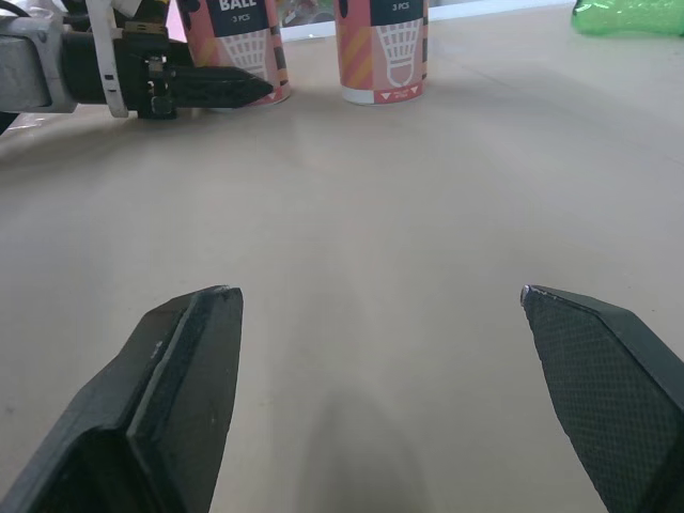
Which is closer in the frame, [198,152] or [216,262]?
[216,262]

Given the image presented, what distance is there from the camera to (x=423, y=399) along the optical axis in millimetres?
117

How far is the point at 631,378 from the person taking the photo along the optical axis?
64mm

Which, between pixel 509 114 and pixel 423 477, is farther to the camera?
pixel 509 114

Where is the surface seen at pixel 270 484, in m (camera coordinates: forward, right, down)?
(0.103, -0.018, 0.056)

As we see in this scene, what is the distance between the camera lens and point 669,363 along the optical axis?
0.207 feet

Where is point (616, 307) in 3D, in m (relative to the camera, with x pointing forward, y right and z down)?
(0.076, 0.050, 0.009)

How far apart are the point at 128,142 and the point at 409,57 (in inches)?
8.14

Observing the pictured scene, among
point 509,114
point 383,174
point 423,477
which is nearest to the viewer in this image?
point 423,477

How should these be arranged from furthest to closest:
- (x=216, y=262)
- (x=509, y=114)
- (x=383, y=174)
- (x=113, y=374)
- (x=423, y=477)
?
1. (x=509, y=114)
2. (x=383, y=174)
3. (x=216, y=262)
4. (x=423, y=477)
5. (x=113, y=374)

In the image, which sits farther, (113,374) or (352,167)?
(352,167)

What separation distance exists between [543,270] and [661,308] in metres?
0.037

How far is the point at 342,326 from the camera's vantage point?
0.141 m

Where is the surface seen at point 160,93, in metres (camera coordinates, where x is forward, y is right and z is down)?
(0.296, -0.131, -0.118)

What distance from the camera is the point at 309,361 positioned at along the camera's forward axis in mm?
131

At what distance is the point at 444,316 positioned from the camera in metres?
0.141

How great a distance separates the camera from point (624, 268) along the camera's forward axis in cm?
15.2

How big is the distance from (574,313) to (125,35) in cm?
32.0

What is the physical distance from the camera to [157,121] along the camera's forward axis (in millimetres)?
318

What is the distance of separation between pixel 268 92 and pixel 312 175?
0.431ft

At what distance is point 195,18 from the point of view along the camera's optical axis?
0.951ft

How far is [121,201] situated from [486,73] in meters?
0.301
